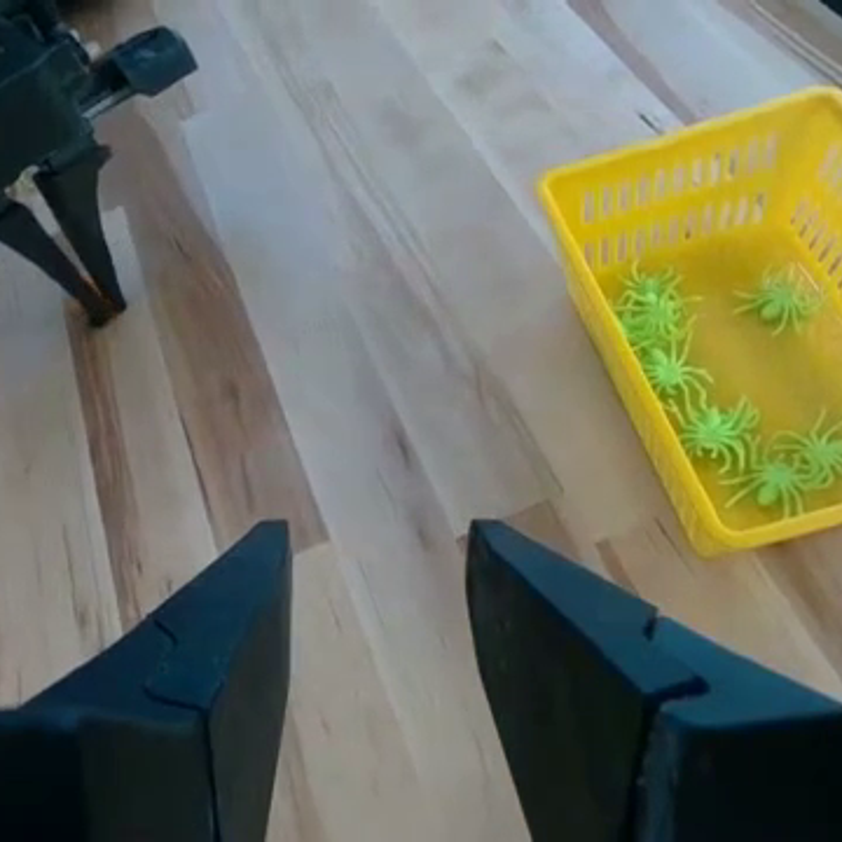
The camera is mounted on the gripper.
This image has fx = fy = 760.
(1) Give the along-axis distance from the fingertip plane to the yellow basket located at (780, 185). Measure in cm.
Solution: 21.4 cm
(2) On which side, left or right, of the fingers is the spider located at (784, 302)?
Solution: right
(3) From the tips of the fingers, how far forward along the approach axis is the spider located at (784, 302), in cm?
Solution: 19.4 cm
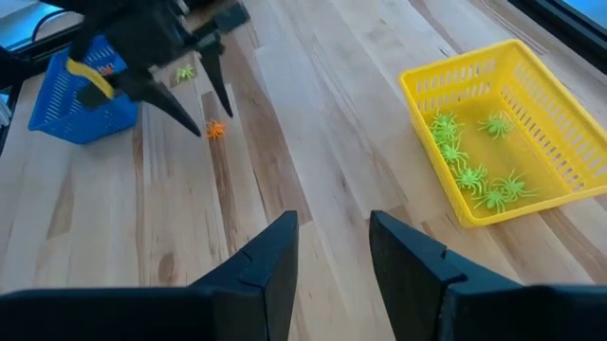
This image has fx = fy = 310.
(4) Give the along-axis distance from the fingertip plane to the blue basket located at (79, 124). Measure in cm.
Solution: 28.0 cm
(5) On which side, left or right, of the fingers is the spider located at (498, 126)?
Solution: right
(6) From the tips of the fingers, how far forward along the approach axis is the yellow basket located at (496, 79), in cm?
Solution: 21.4 cm
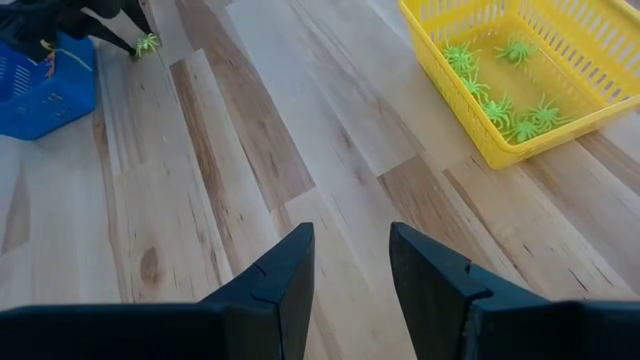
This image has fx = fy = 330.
(7) Give the along-axis distance from the fingertip plane to the blue basket located at (43, 103). Measure in cm.
Solution: 24.1 cm
(8) On which side, left or right, of the fingers is the yellow basket located at (583, 31)?
Solution: right
(9) From the tips of the fingers, how far forward along the approach axis is the yellow basket located at (583, 31), in cm?
Solution: 15.1 cm
